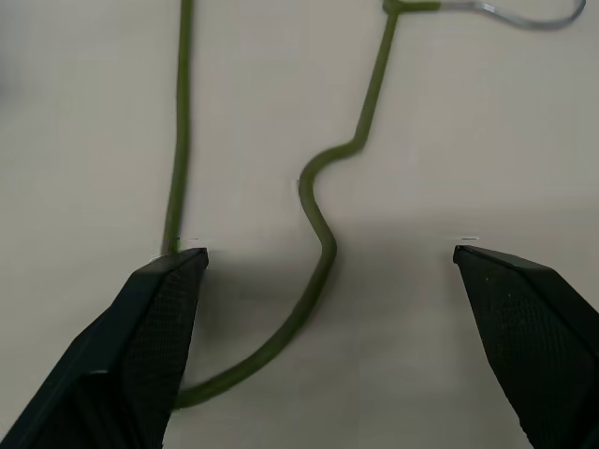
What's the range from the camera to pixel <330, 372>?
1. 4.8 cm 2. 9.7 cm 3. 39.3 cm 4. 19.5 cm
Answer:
2
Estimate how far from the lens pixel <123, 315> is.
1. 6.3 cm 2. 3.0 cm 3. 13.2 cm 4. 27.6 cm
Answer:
1
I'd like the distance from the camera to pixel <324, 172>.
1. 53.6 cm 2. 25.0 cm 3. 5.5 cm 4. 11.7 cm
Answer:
4
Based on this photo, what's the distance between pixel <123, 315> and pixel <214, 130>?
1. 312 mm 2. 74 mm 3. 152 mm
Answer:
2
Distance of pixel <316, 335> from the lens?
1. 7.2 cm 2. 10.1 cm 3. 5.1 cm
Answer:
2
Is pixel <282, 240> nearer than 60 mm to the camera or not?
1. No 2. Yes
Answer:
1
